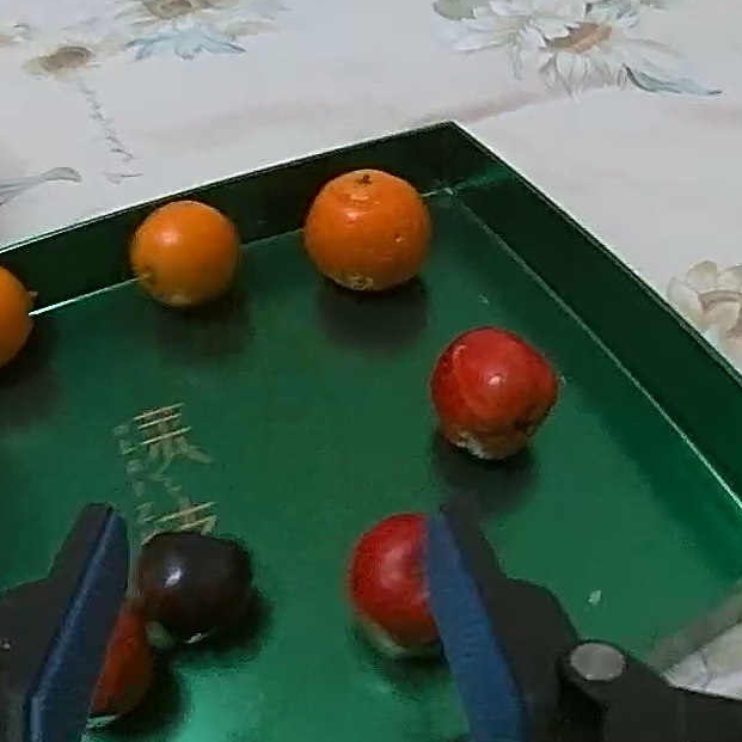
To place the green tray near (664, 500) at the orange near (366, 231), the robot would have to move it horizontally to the left in the image.
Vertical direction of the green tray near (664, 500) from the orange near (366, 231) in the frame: down
